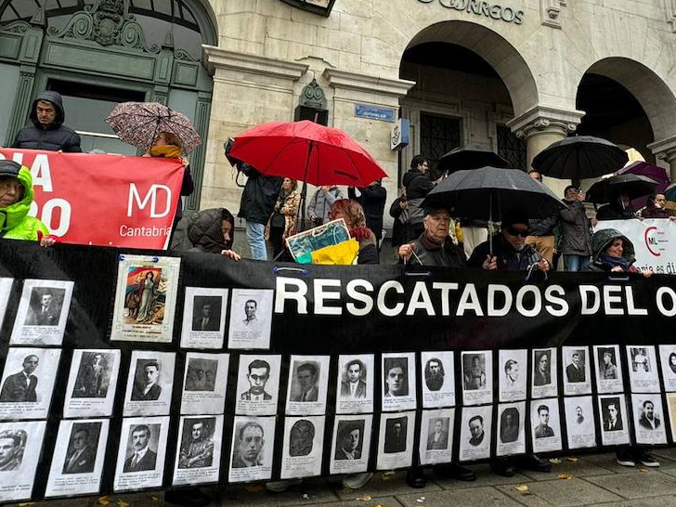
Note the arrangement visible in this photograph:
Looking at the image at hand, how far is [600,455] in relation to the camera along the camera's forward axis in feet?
15.9

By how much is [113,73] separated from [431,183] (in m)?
6.05

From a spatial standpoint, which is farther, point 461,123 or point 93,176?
point 461,123

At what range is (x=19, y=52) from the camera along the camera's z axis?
8504mm

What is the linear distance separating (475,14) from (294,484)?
32.4 feet

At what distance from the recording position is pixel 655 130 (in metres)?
12.1

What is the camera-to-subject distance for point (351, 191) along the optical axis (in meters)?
7.92

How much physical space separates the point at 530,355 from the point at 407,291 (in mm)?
1200

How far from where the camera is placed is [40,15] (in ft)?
28.5

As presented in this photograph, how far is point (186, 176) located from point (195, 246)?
135cm

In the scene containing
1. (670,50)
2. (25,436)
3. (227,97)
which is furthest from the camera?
(670,50)

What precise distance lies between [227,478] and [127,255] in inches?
63.2

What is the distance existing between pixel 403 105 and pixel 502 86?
324cm

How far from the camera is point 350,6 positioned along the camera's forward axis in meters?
9.36

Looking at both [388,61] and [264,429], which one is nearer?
[264,429]

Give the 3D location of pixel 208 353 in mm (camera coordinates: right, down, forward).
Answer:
(-856, 632, 3615)

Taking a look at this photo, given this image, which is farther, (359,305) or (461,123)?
(461,123)

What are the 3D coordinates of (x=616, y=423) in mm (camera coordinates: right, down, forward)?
(2384, 1409, 4318)

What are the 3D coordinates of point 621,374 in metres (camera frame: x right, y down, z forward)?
(2.48, 1.02, 4.35)

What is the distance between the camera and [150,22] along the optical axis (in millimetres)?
9019

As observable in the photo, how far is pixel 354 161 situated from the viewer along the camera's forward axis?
5739 mm

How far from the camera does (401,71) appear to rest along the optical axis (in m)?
12.9

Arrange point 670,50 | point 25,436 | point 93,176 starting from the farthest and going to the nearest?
point 670,50 > point 93,176 > point 25,436
